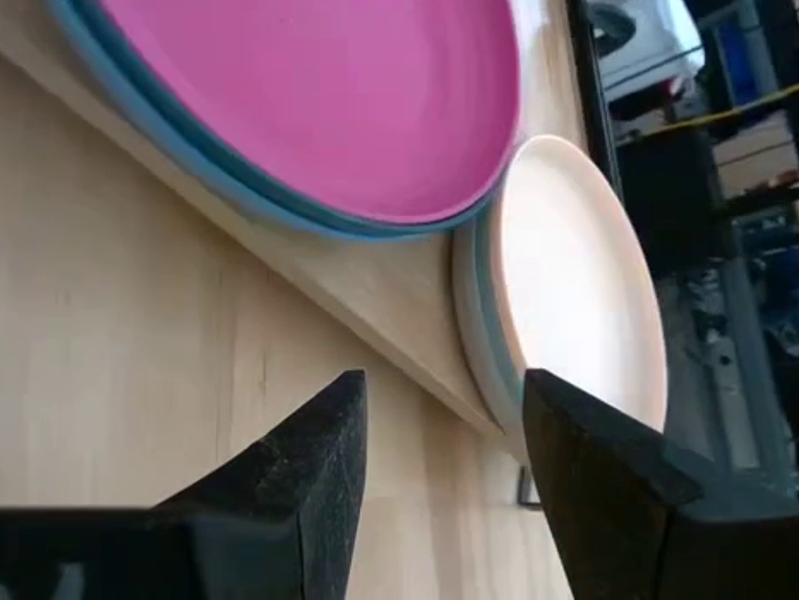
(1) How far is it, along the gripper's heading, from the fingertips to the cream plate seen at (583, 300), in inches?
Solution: Still 8.3 in.
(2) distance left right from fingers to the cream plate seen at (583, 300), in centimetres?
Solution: 9.7 cm right, more or less.
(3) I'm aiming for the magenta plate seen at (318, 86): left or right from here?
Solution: Left for the magenta plate seen at (318, 86).
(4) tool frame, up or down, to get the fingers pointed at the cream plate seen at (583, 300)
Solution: For pointing at the cream plate seen at (583, 300), the required vertical shift in gripper coordinates is down.
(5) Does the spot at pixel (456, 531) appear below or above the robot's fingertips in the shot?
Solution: The spot at pixel (456, 531) appears below the robot's fingertips in the shot.
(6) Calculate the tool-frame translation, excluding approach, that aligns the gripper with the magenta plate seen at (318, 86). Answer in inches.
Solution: Aligning the claw with the magenta plate seen at (318, 86) in the tool frame takes 1.5 in left and 2.2 in up.
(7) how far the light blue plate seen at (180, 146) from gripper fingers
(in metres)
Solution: 0.093 m, roughly.
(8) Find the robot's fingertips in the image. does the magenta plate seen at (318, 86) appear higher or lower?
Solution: In the image, the magenta plate seen at (318, 86) appears higher than the robot's fingertips.
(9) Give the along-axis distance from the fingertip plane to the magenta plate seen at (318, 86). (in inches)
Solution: Still 4.1 in.
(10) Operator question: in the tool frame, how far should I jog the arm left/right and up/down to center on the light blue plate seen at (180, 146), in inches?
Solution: The gripper should go 2.6 in left and 1.6 in up.
